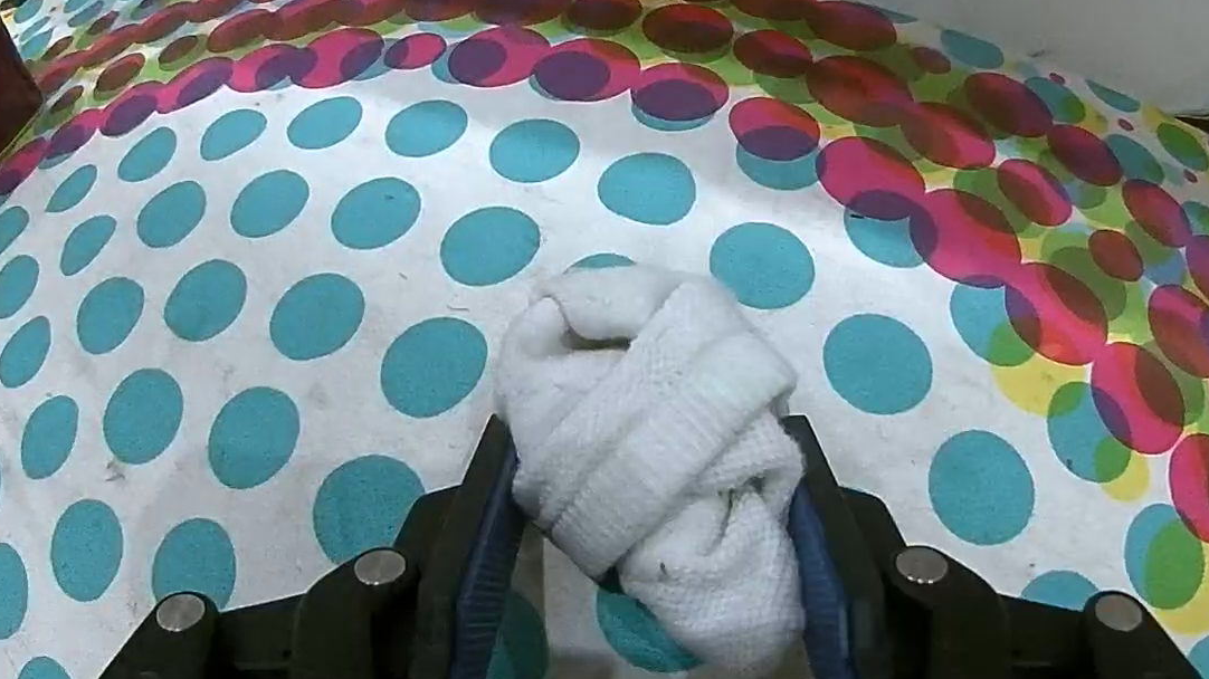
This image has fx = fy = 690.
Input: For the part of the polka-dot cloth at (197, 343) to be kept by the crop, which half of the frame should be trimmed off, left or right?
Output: right
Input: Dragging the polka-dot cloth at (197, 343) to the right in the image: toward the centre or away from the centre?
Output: toward the centre
